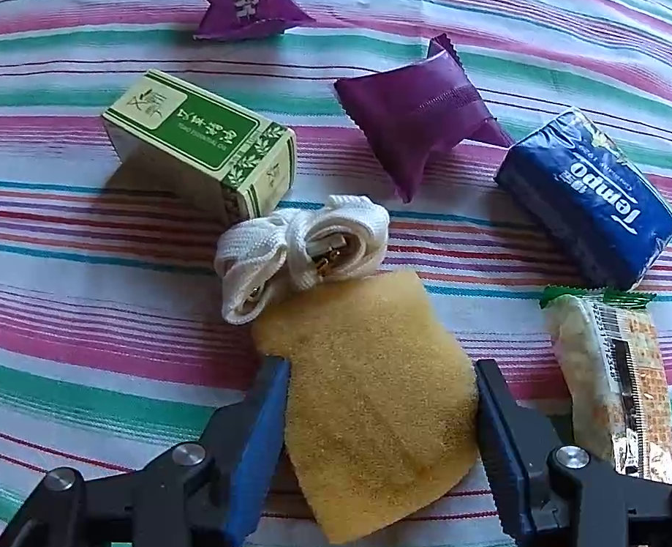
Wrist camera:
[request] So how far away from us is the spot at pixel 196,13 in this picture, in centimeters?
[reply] 20.8 cm
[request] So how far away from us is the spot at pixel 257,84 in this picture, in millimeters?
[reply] 190 mm
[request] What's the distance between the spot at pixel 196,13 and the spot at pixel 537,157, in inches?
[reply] 7.5 in
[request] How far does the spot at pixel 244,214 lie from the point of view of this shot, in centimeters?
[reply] 14.7 cm
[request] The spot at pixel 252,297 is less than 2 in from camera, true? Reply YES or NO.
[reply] NO
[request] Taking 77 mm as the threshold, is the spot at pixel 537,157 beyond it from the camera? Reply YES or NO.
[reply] YES
